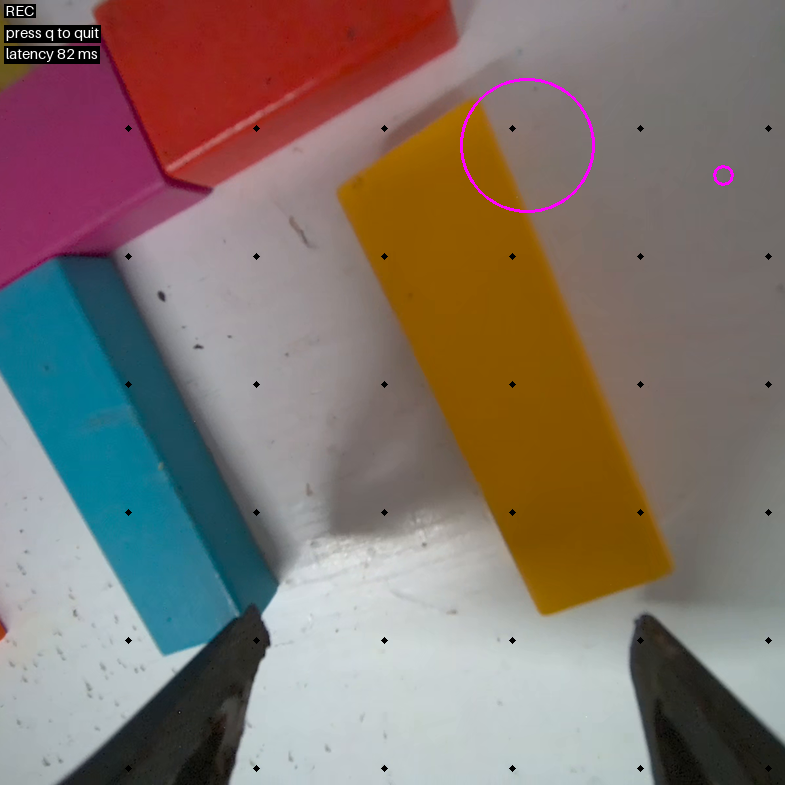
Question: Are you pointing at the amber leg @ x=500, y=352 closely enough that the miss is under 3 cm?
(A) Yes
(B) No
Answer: B

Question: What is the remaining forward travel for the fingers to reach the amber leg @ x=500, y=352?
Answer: 1.3 cm

